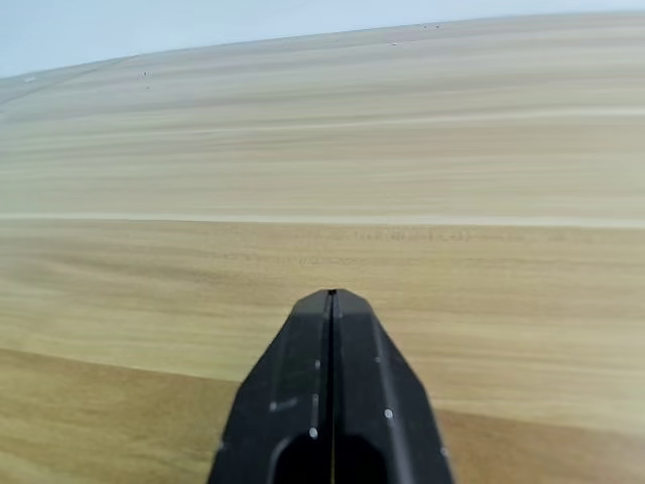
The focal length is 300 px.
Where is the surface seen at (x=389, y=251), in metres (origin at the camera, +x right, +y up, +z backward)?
(0.028, 0.006, -0.137)

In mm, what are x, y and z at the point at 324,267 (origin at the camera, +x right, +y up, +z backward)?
(-1, -2, -135)

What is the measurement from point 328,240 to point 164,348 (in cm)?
8.2

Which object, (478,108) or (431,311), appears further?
(478,108)

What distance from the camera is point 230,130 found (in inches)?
10.11

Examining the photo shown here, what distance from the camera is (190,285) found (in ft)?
0.45

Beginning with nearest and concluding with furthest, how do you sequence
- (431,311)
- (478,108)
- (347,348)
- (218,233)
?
1. (347,348)
2. (431,311)
3. (218,233)
4. (478,108)

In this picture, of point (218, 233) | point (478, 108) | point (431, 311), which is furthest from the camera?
point (478, 108)

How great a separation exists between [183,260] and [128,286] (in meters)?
0.03

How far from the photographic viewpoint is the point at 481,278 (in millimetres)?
122

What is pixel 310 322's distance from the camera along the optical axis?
0.07 meters

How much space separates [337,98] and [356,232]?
0.19 meters

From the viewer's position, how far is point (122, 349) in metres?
0.12

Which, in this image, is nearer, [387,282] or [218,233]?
[387,282]

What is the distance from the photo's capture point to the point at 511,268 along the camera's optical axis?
123 mm

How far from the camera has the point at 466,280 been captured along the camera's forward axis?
122 mm

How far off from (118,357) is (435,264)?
0.13 m

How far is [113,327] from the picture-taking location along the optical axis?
0.414 feet

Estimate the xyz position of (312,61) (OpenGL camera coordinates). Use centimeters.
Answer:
(-1.8, 25.4, -38.2)

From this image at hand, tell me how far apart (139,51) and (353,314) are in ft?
2.21

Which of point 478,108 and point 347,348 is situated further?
point 478,108

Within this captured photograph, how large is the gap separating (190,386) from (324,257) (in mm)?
73

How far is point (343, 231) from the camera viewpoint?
150 mm
